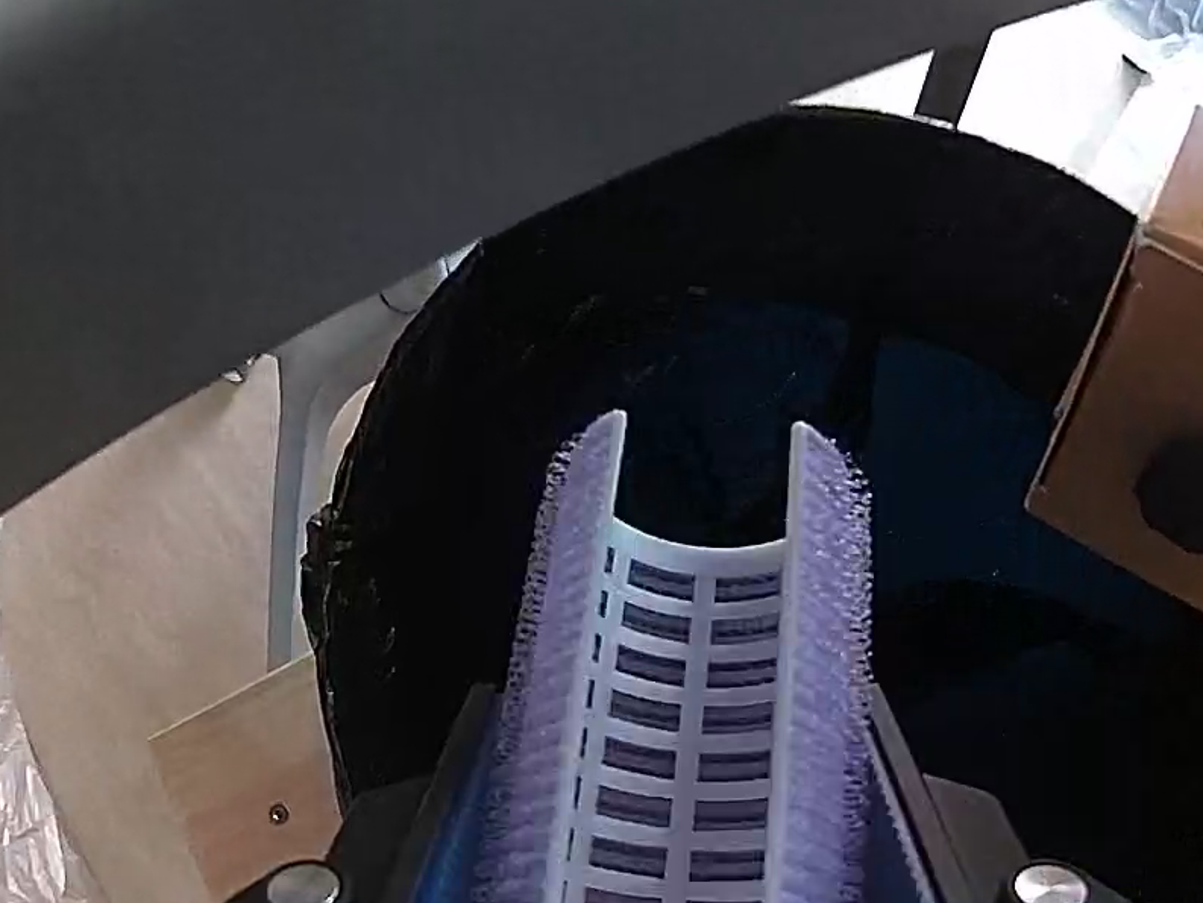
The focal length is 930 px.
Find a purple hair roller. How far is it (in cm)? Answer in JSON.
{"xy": [695, 735], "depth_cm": 8.6}
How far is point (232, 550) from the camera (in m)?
0.854
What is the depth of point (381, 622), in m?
0.152
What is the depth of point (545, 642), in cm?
9.1
